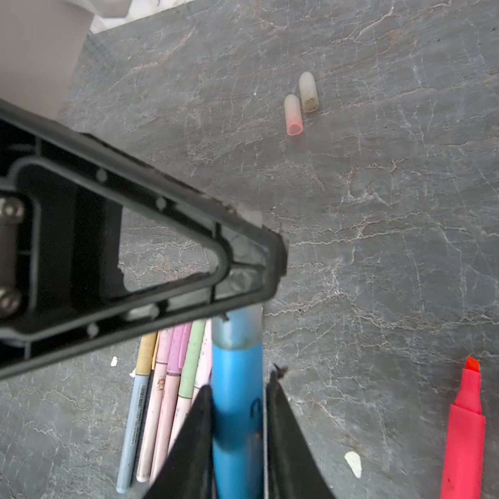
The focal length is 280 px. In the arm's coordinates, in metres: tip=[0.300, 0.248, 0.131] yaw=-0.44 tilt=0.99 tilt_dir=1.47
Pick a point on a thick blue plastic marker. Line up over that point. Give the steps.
Thick blue plastic marker: at (238, 364)
Spot straight below the gripper: (315, 396)
Error right in the image ≈ 0.011 m, after correcting for the viewing angle (in raw pixels, the point is left of the landing spot)
Error up in the image ≈ 0.010 m
Image right, in the arm's axes = (cos(yaw), sin(yaw)) = (cos(-0.44), sin(-0.44)) = (0.905, -0.426)
Image up, in the arm's axes = (-sin(yaw), cos(yaw)) = (0.426, 0.905)
Move = error right · image right + error up · image up = 0.011 · (0.905, -0.426) + 0.010 · (0.426, 0.905) = (0.014, 0.004) m
New position = tip + move = (0.300, 0.248) + (0.014, 0.004) = (0.314, 0.252) m
Length of the move = √(0.014² + 0.004²) = 0.015 m
Already lined up (within 0.02 m)? 0.015 < 0.02, so yes
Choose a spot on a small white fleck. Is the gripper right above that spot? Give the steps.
Small white fleck: at (353, 465)
Spot straight below the gripper: (315, 396)
Error right in the image ≈ 0.018 m
Error up in the image ≈ -0.034 m
Image right, in the arm's axes = (cos(yaw), sin(yaw)) = (cos(-0.44), sin(-0.44)) = (0.905, -0.426)
Image up, in the arm's axes = (-sin(yaw), cos(yaw)) = (0.426, 0.905)
Move = error right · image right + error up · image up = 0.018 · (0.905, -0.426) + (-0.034) · (0.426, 0.905) = (0.002, -0.038) m
New position = tip + move = (0.300, 0.248) + (0.002, -0.038) = (0.302, 0.210) m
Length of the move = √(0.002² + (-0.038)²) = 0.038 m
Lined up (within 0.02 m)? 0.038 ≥ 0.02, so no
